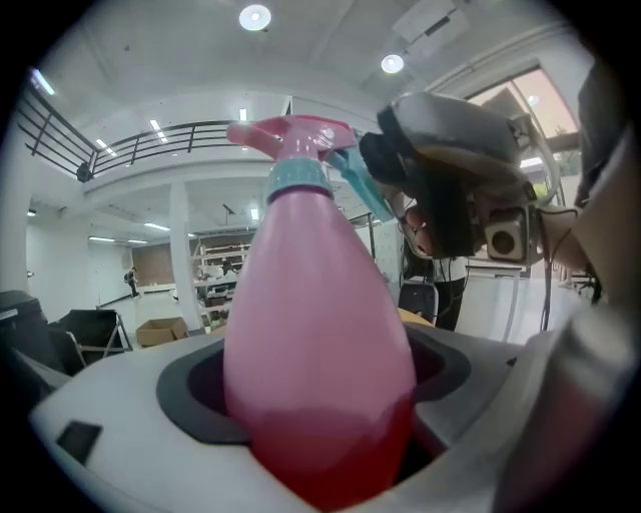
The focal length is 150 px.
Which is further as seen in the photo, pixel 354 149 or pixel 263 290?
pixel 354 149

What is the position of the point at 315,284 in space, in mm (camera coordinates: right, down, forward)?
(-2, 10, 49)

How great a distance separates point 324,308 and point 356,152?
0.115m

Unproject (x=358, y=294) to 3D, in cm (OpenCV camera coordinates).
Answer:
(1.3, 1.3, 5.0)

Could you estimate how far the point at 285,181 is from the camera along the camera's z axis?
66mm

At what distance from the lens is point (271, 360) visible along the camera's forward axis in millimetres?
41

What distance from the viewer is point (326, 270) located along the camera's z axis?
0.171ft

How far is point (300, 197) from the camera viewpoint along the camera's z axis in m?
0.065

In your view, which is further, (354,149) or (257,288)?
(354,149)

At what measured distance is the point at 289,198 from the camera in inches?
2.57

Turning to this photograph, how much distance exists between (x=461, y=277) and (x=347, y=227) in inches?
51.26

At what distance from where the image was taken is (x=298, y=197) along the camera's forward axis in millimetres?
65

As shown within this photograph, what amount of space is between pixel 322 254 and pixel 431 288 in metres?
1.176

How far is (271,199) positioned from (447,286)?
131.9 cm

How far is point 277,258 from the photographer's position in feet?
0.178

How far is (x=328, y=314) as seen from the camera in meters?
0.046

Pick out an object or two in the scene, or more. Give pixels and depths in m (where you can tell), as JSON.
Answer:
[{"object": "pink spray bottle", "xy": [317, 332]}, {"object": "teal collar", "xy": [297, 178], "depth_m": 0.067}]
